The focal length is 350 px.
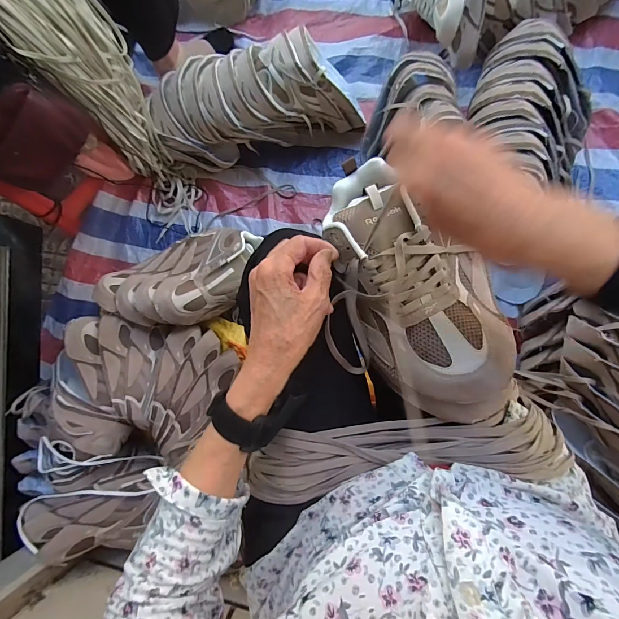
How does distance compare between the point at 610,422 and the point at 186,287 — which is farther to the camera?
the point at 186,287

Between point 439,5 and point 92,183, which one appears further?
point 92,183

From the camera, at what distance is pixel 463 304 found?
332 millimetres

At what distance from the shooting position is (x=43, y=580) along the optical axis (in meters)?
0.64

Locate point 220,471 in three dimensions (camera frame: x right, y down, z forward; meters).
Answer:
(-0.071, 0.129, 0.276)

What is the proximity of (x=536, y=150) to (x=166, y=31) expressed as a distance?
83.0 centimetres

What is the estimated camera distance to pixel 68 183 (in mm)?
972

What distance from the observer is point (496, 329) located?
1.068 feet

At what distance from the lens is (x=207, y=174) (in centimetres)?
90.0

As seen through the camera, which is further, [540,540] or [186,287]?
[186,287]

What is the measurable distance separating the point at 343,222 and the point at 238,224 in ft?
1.91

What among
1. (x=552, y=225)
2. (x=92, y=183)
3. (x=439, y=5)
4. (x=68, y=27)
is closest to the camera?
(x=552, y=225)

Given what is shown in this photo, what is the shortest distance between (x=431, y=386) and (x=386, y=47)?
899 mm

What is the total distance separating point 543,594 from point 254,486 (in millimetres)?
268

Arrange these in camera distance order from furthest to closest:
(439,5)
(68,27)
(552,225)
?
1. (439,5)
2. (68,27)
3. (552,225)

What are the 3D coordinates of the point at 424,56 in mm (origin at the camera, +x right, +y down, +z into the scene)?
(235, -518, 711)

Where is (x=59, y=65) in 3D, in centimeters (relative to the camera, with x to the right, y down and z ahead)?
(-43.0, -41.8, 59.6)

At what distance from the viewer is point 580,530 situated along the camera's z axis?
0.24 meters

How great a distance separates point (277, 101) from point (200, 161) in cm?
24.1

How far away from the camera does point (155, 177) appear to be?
0.89 m

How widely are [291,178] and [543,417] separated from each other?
73.0 cm

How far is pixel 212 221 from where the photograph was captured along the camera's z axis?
34.73 inches

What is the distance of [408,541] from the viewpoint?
25.1 centimetres
